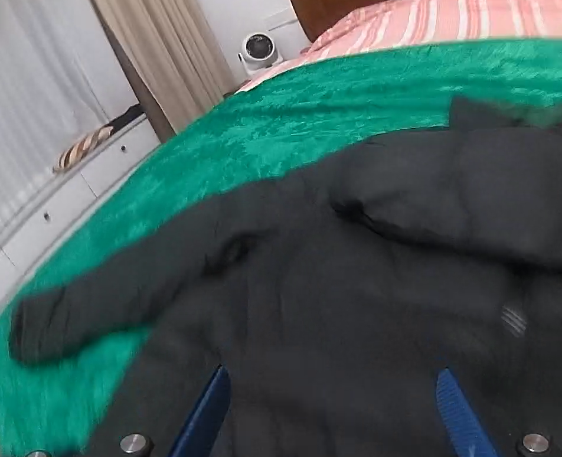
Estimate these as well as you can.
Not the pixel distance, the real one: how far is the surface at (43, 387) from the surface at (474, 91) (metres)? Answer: 0.566 metres.
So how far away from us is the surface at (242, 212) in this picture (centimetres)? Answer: 27.1 centimetres.
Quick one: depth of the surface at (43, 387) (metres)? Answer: 0.258 metres.
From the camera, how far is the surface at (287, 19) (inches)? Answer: 72.6 inches.
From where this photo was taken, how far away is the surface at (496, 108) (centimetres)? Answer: 27.2 centimetres.
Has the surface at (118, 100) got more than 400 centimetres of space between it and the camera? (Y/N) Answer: N.
